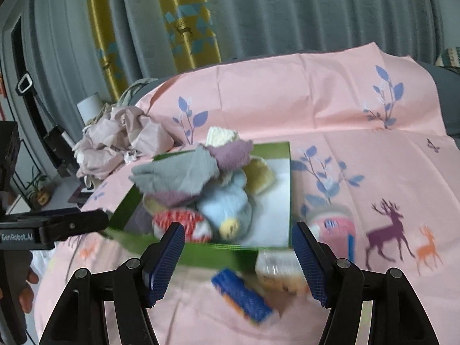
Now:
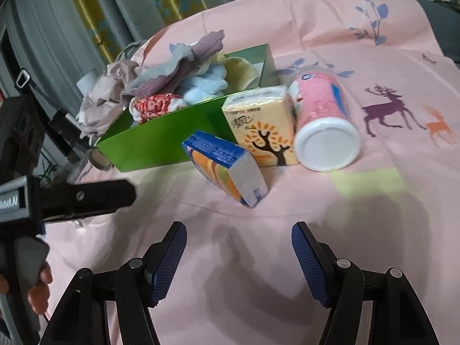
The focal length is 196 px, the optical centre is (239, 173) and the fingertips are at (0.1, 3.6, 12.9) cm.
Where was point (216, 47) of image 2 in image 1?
[243, 163]
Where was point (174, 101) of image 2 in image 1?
[199, 226]
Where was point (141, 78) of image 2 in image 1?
[156, 169]
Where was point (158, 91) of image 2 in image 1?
[180, 204]
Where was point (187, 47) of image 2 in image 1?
[213, 159]
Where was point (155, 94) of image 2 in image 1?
[177, 207]
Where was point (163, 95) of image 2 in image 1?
[187, 216]
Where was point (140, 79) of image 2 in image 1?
[156, 169]
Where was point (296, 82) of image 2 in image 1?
[317, 226]
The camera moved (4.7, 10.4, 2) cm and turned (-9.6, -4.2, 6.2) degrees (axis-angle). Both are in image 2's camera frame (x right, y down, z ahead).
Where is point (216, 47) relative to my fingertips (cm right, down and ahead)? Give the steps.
Same point in image 1: (243, 163)
Lens distortion: too large to triangulate
Depth ~ 20.8 cm
Right of the camera ~ -2.8 cm
Down from the camera ~ -15.8 cm
Offset = (right, down, depth) - fingertips = (-2.8, -15.8, 20.8) - (0.1, 3.6, 12.9) = (-2.9, -19.4, 7.9) cm
Between the fingers? no
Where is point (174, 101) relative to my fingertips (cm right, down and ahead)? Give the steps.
Same point in image 1: (199, 226)
Lens distortion: too large to triangulate
Depth ~ 19.3 cm
Right of the camera ~ -7.0 cm
Down from the camera ~ -7.8 cm
Offset = (right, down, depth) - fingertips = (-7.0, -7.8, 19.3) - (0.1, 3.6, 12.9) = (-7.1, -11.4, 6.4) cm
Between the fingers? no
